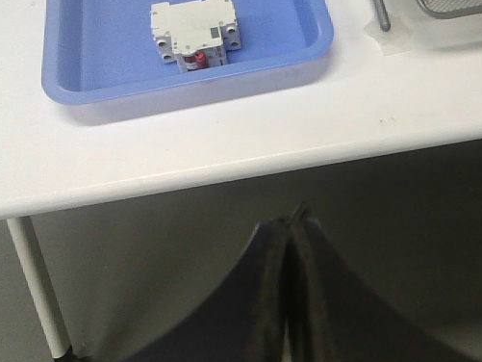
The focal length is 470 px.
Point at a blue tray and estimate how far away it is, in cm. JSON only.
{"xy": [99, 54], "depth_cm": 45.8}
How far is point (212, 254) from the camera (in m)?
1.15
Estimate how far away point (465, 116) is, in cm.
40.7
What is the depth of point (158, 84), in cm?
40.5
